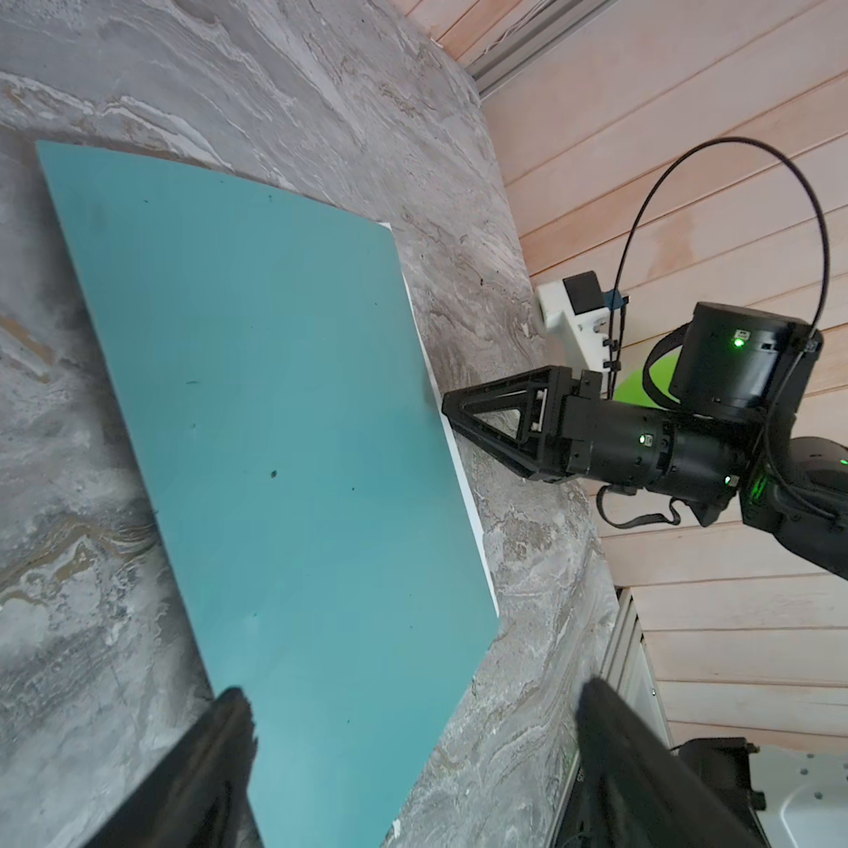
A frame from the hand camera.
Centering the tool tip on the teal folder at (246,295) calls for a sideways translation of 3.3 in to the left.
From where the picture was taken, the teal folder is about 9.6 in away.
In image space, the end effector points at the teal folder after moving up.
